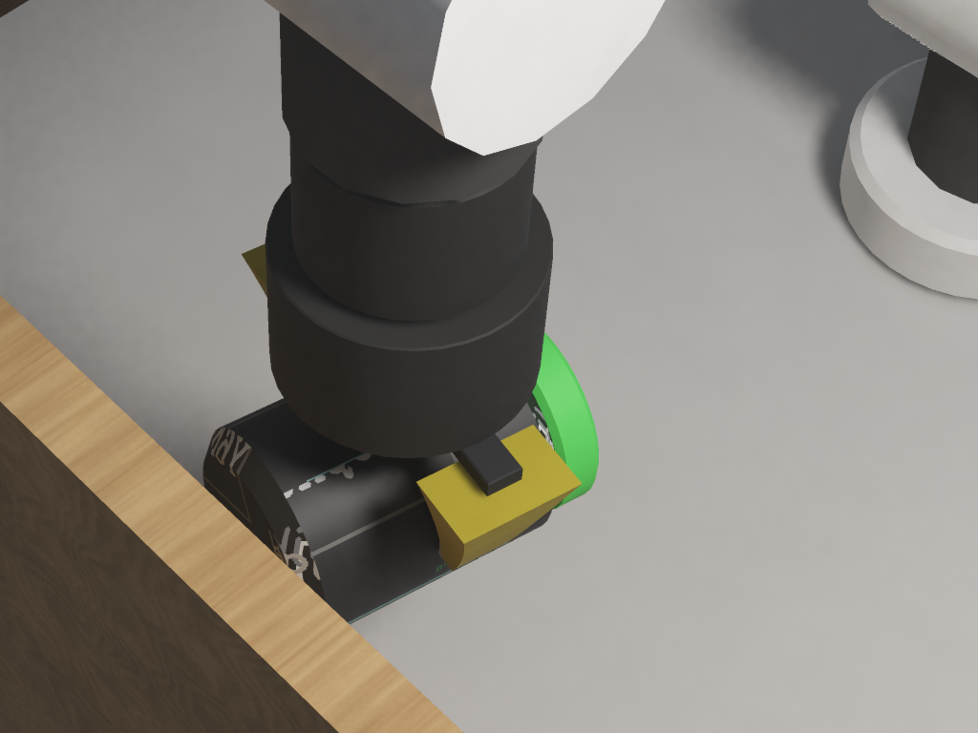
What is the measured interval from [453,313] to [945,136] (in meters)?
0.36

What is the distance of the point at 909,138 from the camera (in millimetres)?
887

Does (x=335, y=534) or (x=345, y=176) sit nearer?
(x=345, y=176)

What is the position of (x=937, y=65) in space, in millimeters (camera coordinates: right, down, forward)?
(174, -117, 840)

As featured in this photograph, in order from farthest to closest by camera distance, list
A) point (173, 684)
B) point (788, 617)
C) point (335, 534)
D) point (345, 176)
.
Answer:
point (788, 617), point (335, 534), point (173, 684), point (345, 176)

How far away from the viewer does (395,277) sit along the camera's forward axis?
0.54 m

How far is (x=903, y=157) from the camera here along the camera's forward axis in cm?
88.4

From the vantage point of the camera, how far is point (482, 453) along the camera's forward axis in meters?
0.59

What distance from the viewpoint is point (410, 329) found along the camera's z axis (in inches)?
21.95

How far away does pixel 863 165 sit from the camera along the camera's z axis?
0.88m

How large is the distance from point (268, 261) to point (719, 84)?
0.43 metres

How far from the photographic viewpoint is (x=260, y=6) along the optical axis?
979 mm

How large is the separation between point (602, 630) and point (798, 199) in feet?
0.74

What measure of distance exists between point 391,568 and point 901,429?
294mm

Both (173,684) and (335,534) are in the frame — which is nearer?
(173,684)

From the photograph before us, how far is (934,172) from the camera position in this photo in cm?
87.2

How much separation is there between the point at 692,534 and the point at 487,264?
293 millimetres

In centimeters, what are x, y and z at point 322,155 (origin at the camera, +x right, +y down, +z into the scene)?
(-4.0, -5.1, 52.0)

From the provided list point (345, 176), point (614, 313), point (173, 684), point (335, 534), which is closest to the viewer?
point (345, 176)

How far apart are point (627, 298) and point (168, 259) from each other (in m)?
0.19

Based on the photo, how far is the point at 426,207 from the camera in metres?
0.52

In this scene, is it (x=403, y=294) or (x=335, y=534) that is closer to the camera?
(x=403, y=294)

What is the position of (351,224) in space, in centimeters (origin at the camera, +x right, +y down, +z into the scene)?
(-3.4, -3.5, 53.3)
